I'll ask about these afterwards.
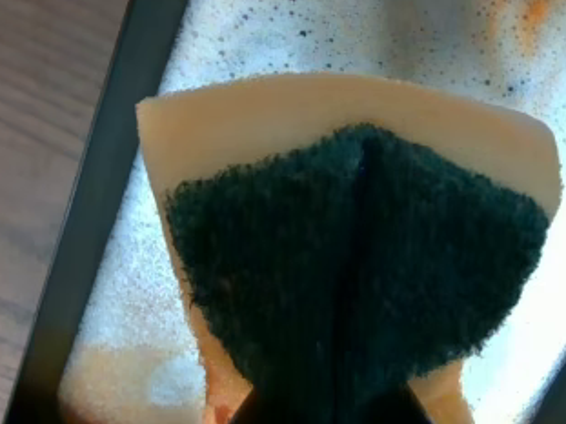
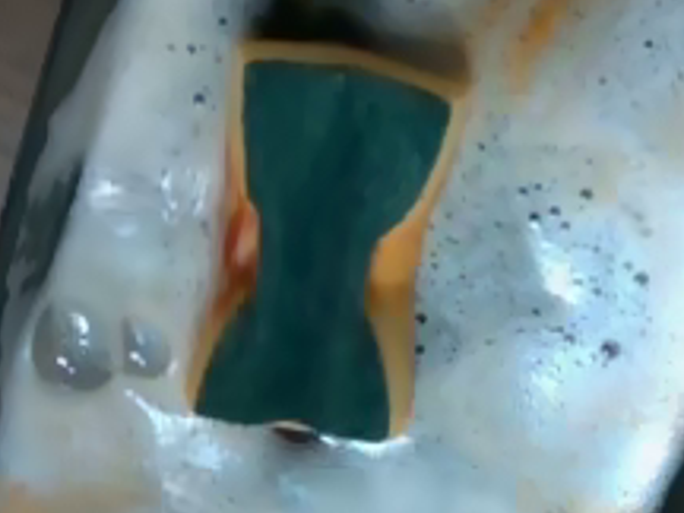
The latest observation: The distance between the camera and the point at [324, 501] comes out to 10.9 inches.
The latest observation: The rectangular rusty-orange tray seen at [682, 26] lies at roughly 9.7 inches from the camera.
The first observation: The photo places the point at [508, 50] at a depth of 7.4 inches.
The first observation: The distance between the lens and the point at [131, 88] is 8.3 inches.
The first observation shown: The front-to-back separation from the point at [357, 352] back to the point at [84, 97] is 5.4 inches.
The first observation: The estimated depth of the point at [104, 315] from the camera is 9.3 inches.
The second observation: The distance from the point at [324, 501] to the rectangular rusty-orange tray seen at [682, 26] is 6.0 inches.
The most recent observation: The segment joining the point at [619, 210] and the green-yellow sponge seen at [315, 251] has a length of 3.1 inches.
